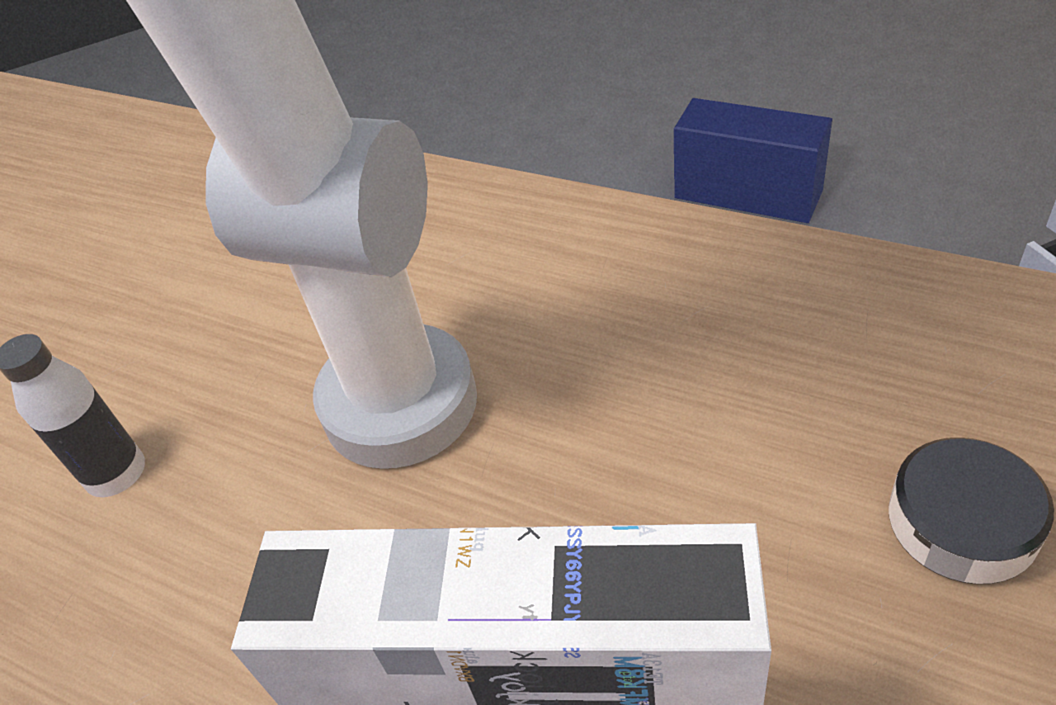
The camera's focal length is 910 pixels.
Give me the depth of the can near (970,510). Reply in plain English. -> The camera is separated from the can near (970,510) by 52.3 cm.
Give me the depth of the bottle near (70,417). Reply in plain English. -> The camera is separated from the bottle near (70,417) by 59.9 cm.
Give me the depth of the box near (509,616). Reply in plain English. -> The camera is separated from the box near (509,616) by 37.8 cm.
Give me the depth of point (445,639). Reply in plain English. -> The camera is separated from point (445,639) by 37.5 cm.
